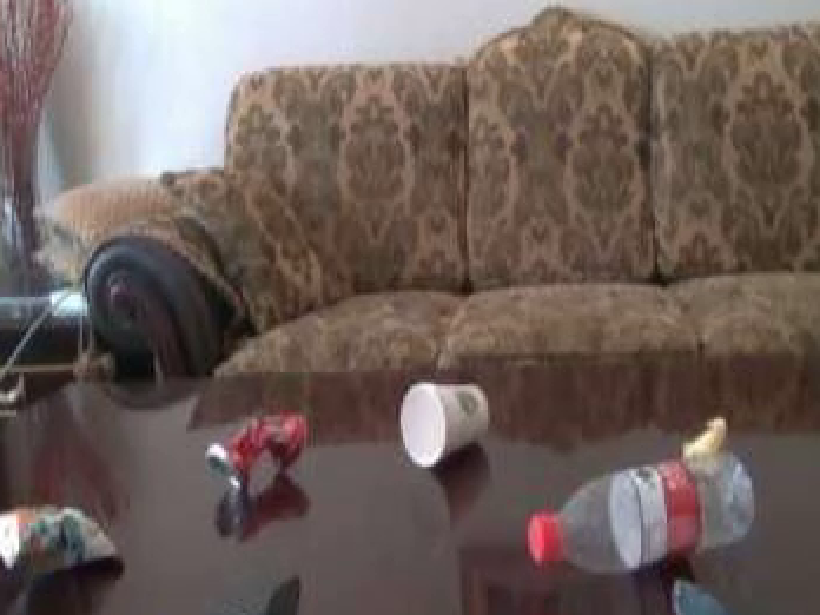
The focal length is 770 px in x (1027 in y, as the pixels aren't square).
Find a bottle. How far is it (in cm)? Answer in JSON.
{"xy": [632, 517], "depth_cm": 66.8}
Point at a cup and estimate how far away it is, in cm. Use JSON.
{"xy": [444, 418], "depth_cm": 90.2}
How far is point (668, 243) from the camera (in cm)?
216.0
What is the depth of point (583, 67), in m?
2.214
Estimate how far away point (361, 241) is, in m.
2.287
